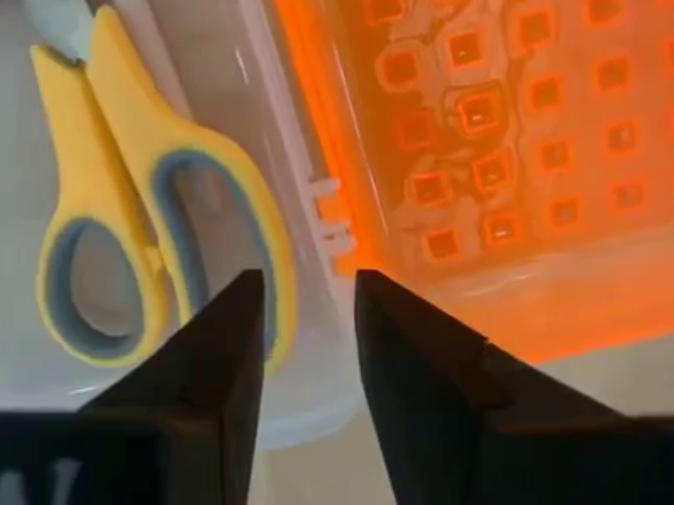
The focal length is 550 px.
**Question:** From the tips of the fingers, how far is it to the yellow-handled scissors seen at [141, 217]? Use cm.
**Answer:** 5.5 cm in a straight line.

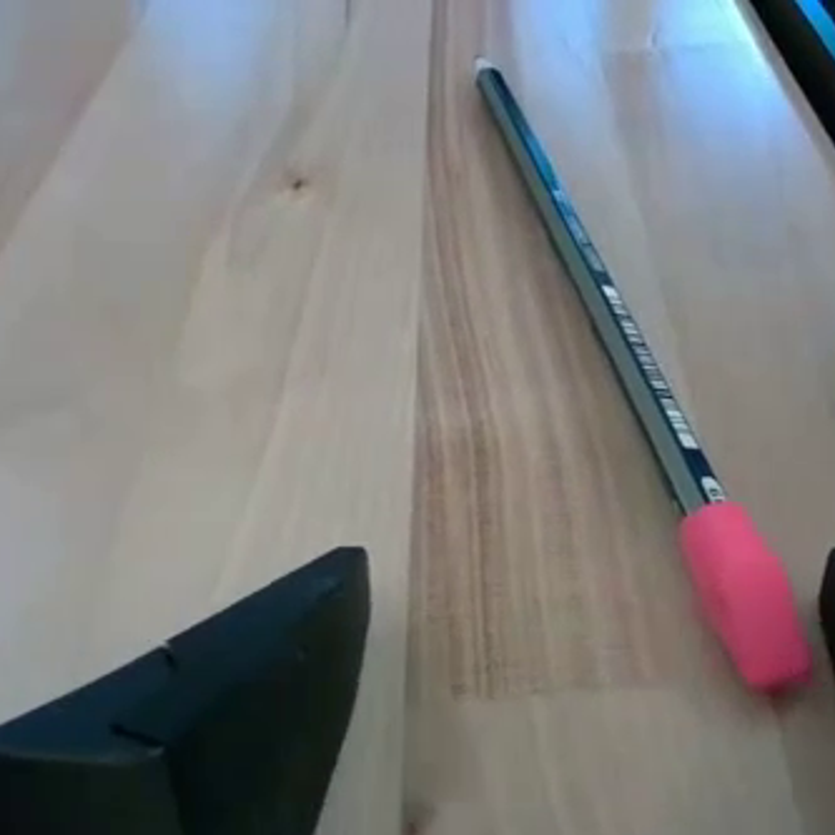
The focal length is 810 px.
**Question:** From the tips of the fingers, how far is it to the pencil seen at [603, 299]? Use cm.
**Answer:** 6.2 cm in a straight line.

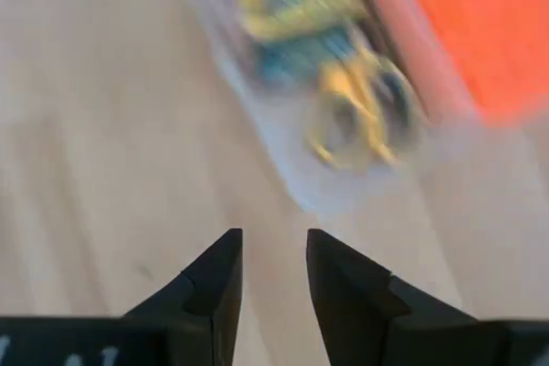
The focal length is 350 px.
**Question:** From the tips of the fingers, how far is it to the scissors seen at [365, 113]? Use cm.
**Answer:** 17.0 cm in a straight line.

